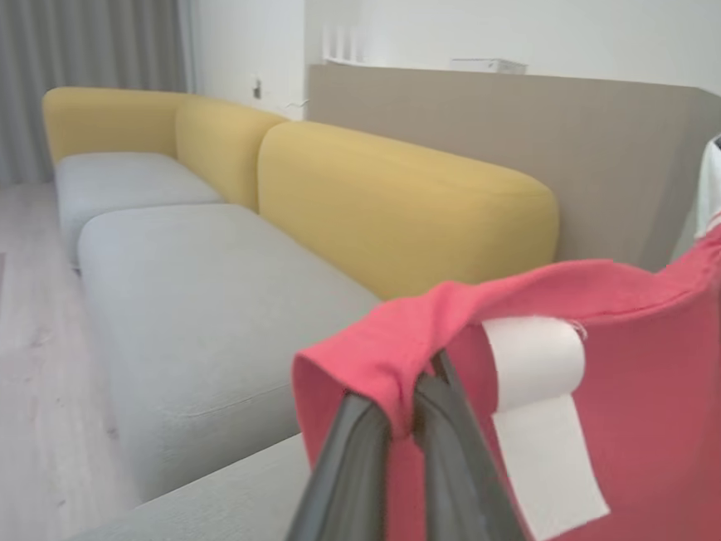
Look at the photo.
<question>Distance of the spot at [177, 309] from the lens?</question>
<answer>871 mm</answer>
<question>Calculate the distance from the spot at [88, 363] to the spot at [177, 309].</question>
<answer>617 mm</answer>
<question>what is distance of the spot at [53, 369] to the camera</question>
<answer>1225 mm</answer>
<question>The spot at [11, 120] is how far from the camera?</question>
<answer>2892 mm</answer>
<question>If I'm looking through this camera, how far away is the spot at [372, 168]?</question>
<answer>1080 mm</answer>
